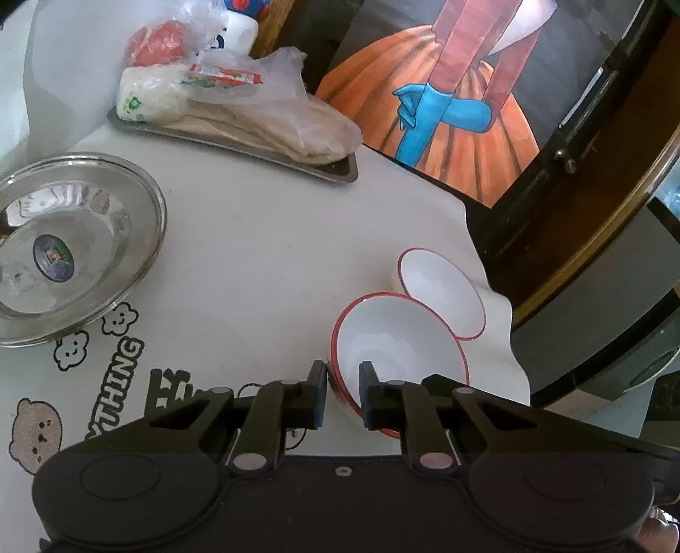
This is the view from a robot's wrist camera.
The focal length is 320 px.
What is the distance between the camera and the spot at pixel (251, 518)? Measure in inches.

It's roughly 1.7 inches from the lens.

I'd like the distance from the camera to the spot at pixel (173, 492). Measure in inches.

1.8 inches, roughly.

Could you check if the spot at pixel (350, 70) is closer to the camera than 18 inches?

no

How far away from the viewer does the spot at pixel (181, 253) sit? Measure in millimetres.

Its depth is about 197 millimetres.

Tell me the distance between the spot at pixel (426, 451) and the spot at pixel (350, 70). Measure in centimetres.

My estimate is 74.6 centimetres.

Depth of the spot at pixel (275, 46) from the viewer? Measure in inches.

15.1 inches, roughly.

